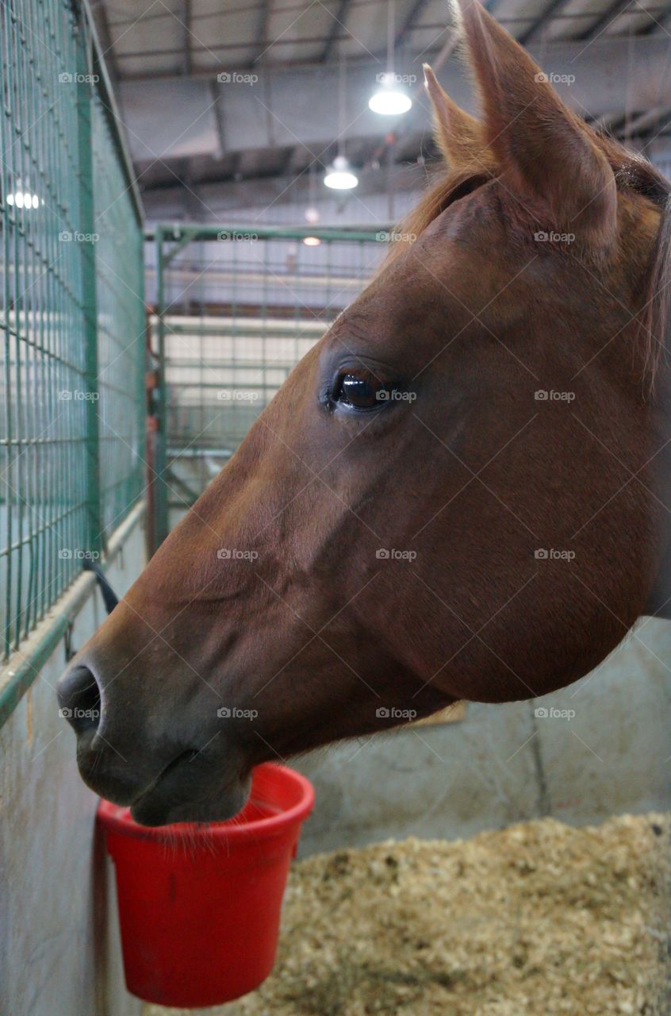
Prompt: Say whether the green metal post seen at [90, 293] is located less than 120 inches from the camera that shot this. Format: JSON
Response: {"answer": true}

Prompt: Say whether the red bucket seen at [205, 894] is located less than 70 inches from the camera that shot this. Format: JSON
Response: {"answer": true}

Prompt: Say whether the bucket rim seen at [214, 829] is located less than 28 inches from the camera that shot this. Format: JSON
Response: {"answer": false}

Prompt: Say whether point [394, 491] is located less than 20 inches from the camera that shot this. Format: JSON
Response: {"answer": false}

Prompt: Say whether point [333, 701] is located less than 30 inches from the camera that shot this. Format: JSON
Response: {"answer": false}

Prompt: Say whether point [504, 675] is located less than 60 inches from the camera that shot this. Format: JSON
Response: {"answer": true}

